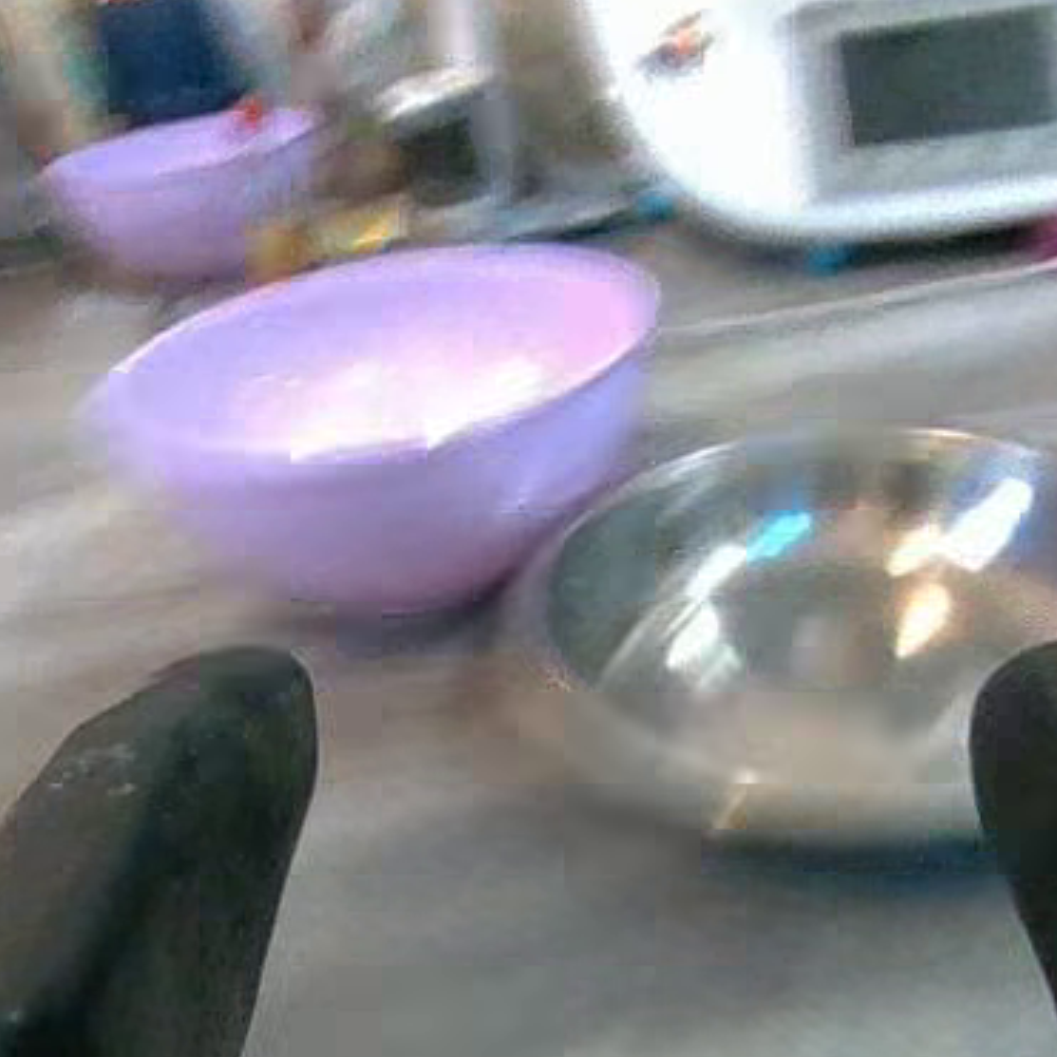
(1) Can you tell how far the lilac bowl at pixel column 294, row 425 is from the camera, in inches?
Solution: 12.9 in
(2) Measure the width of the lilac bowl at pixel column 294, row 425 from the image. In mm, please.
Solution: 112 mm
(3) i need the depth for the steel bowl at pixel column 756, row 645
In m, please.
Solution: 0.256 m
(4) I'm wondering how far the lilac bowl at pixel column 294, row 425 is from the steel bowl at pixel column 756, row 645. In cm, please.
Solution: 15.2 cm
